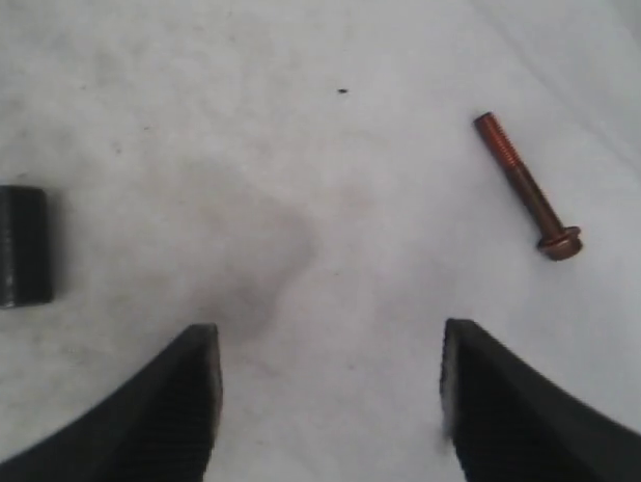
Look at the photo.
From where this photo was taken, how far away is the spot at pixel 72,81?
Roughly 0.162 meters from the viewpoint.
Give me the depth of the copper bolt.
It's roughly 0.231 meters from the lens.
